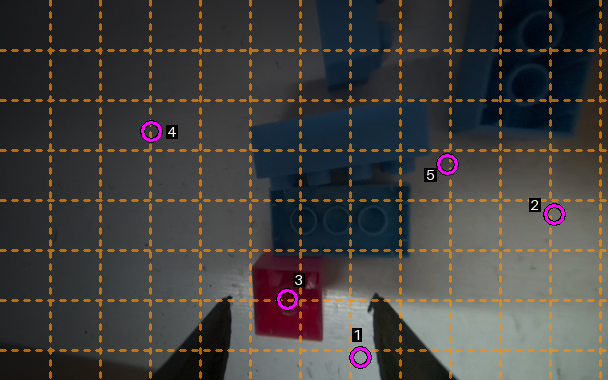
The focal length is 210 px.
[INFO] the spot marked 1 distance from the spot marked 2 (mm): 115
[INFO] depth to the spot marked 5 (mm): 101
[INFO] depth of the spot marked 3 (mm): 99
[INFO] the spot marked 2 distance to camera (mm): 97
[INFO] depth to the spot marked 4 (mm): 122
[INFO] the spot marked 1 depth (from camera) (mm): 118
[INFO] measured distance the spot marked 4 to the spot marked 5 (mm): 158
